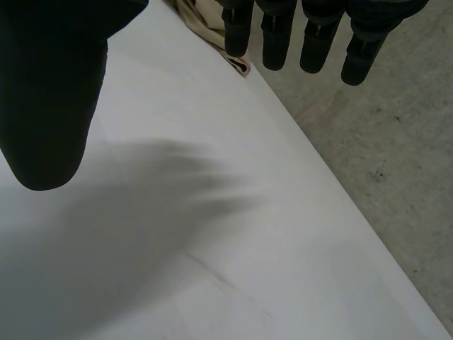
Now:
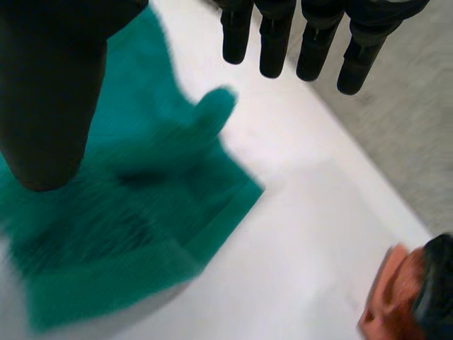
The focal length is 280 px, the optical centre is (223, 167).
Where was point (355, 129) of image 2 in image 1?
[366, 204]
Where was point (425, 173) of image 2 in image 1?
[440, 261]
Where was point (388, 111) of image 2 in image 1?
[402, 191]
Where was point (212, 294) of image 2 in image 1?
out of view
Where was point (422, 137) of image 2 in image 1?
[437, 222]
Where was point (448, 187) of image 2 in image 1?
out of view
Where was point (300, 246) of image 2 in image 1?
out of view
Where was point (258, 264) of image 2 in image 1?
out of view
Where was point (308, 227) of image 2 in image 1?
[345, 322]
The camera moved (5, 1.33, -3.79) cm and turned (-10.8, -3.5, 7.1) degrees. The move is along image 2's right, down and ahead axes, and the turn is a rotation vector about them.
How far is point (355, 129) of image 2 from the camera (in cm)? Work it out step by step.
In image 1: (366, 204)
Lens distortion: small
With the camera's turn undone = (366, 204) rotated by (10.8, 3.5, -7.1) degrees = (388, 132)
Shift in x = 388 - 355 = 33 px
Pixels from centre = 388 - 223 = 165 px
Depth = (focal length × move right - pixels from centre × move ahead) / shift = (280 × 5 - 165 × (-3.79)) / 33 = (1400 - (-625.35)) / 33 = 2025.35 / 33 = 61.4 cm
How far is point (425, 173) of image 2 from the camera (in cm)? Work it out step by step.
In image 1: (440, 261)
Lens distortion: small
With the camera's turn undone = (440, 261) rotated by (10.8, 3.5, -7.1) degrees = (467, 180)
Shift in x = 467 - 425 = 42 px
Pixels from centre = 467 - 223 = 244 px
Depth = (focal length × move right - pixels from centre × move ahead) / shift = (280 × 5 - 244 × (-3.79)) / 42 = (1400 - (-924.76)) / 42 = 2324.76 / 42 = 55.4 cm
